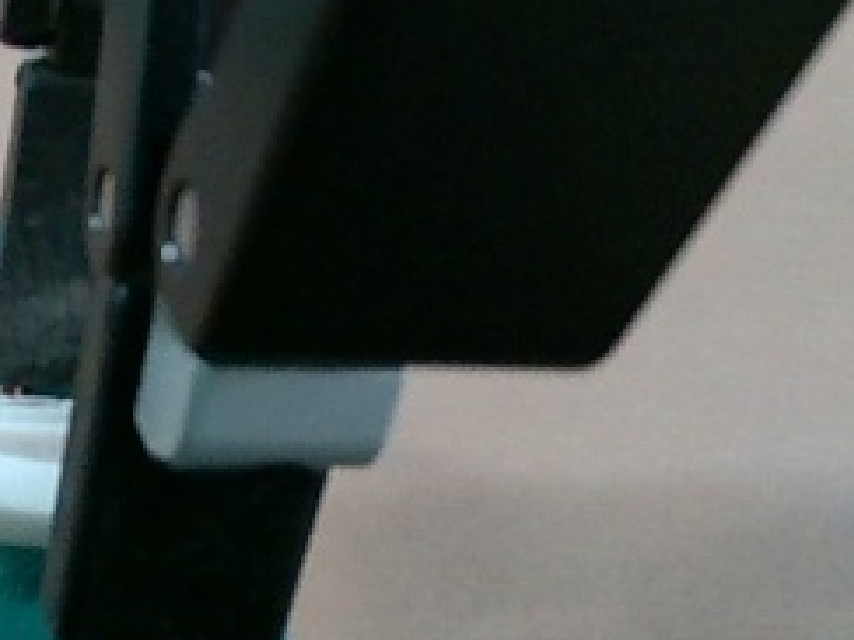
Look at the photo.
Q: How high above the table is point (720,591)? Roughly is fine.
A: It's 0 mm up.
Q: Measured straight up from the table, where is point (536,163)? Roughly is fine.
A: Its height is 96 mm.
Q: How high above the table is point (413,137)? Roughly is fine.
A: Its height is 98 mm.
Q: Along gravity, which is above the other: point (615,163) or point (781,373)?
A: Point (615,163) is higher.
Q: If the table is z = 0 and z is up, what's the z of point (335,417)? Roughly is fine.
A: It's 69 mm up.
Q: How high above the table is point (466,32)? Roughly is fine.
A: It's 105 mm up.
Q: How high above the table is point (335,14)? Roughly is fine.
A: It's 107 mm up.
